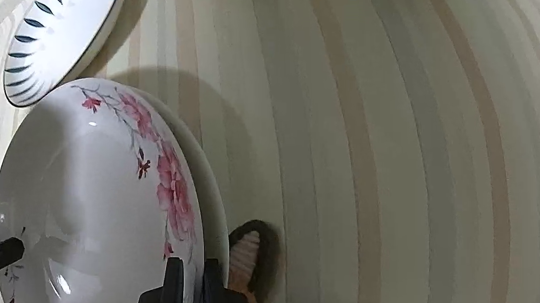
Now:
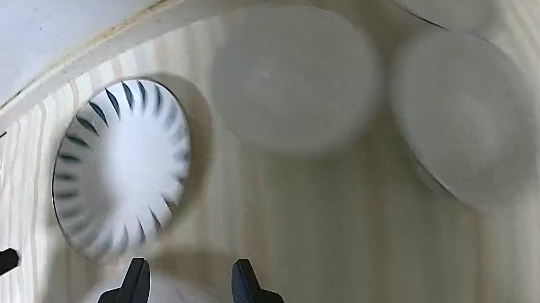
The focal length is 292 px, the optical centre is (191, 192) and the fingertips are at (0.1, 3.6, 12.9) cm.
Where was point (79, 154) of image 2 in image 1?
[34, 33]
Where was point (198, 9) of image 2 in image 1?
out of view
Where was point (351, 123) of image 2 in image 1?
out of view
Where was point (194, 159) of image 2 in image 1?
[130, 0]
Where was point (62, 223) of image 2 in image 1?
[11, 97]
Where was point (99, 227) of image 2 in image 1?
[41, 86]
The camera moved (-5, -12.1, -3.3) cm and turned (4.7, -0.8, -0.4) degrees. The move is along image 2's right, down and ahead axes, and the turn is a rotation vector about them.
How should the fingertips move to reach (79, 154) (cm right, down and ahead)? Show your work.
Match in image 1: (34, 33)
Lens distortion: too large to triangulate
Depth ≈ 33.2 cm
Right of the camera ≈ -13.5 cm
Down from the camera ≈ -4.7 cm
Offset = (right, down, depth) - fingertips = (-13.5, -4.7, 33.2) - (0.1, 3.6, 12.9) = (-13.6, -8.3, 20.3) cm
Between the fingers? no
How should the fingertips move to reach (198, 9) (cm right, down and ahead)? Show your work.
Match in image 1: out of view, so can't triangulate
Depth ≈ 26.0 cm
Right of the camera ≈ 0.8 cm
Down from the camera ≈ -19.2 cm
Offset = (right, down, depth) - fingertips = (0.8, -19.2, 26.0) - (0.1, 3.6, 12.9) = (0.7, -22.8, 13.1) cm
Between the fingers? no
